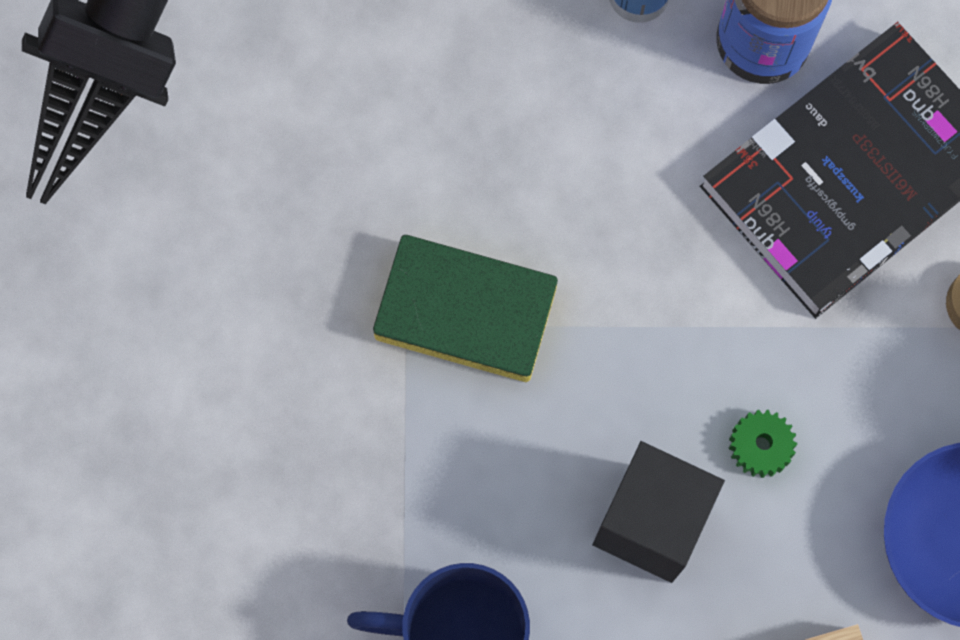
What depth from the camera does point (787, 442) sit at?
141.9cm

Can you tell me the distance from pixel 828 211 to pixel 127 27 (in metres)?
0.496

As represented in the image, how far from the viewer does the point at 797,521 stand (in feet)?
4.668

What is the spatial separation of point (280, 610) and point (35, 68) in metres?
0.418

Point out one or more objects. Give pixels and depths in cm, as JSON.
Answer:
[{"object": "sponge", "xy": [465, 308], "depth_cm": 142.9}, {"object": "book", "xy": [847, 171], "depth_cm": 145.5}]

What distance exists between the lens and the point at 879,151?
145.8cm

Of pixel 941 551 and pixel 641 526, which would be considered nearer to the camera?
pixel 641 526

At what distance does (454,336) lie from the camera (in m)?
1.425

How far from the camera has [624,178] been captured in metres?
1.478

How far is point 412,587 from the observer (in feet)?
4.628

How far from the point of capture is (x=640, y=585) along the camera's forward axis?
141.2 cm

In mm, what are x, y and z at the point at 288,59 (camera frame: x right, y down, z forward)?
(-134, -182, 1496)

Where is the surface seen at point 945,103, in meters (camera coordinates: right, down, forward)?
(0.320, -0.149, 1.467)

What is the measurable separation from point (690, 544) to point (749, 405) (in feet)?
0.490

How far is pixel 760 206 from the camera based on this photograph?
4.752ft

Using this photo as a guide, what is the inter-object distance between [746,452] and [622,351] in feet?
0.357

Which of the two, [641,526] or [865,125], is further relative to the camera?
[865,125]
